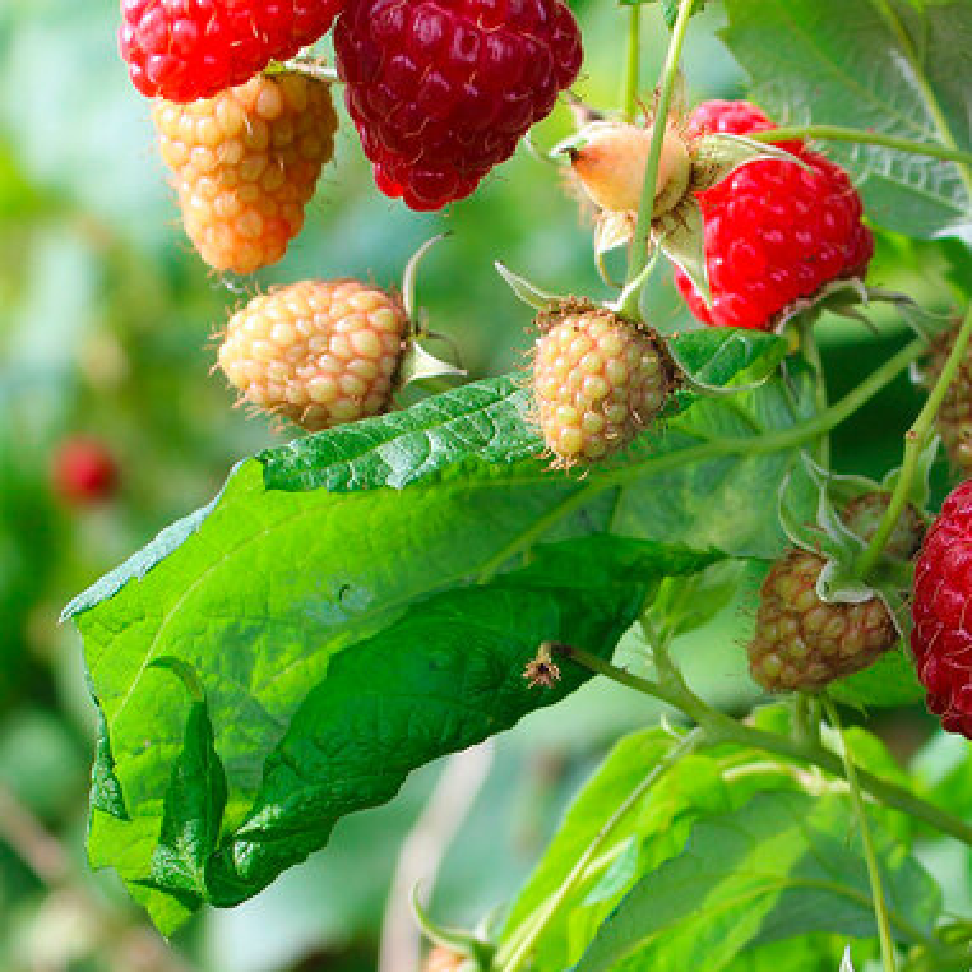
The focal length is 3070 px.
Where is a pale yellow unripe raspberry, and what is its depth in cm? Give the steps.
Position in the image: (248, 164)
Edges: (207, 264), (284, 72)
Span in pixels = √((284 - 207)² + (264 - 72)²) = 207 px
True span ≈ 1.9 cm
Depth = focal length · true span / span in pixels = 3070 · 1.9 / 207 = 28.2 cm
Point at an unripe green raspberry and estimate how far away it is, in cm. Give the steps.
Position in the image: (317, 350)
Edges: (220, 360), (406, 340)
Span in pixels = √((406 - 220)² + (360 - 340)²) = 187 px
True span ≈ 1.7 cm
Depth = focal length · true span / span in pixels = 3070 · 1.7 / 187 = 27.9 cm
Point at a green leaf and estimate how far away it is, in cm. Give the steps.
Position in the image: (320, 667)
Edges: (100, 774), (702, 554)
Span in pixels = √((702 - 100)² + (774 - 554)²) = 641 px
True span ≈ 5.7 cm
Depth = focal length · true span / span in pixels = 3070 · 5.7 / 641 = 27.3 cm
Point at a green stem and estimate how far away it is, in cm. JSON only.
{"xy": [835, 769], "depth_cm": 30.3}
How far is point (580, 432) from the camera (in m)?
0.26
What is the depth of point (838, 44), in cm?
30.2
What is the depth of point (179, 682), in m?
0.28
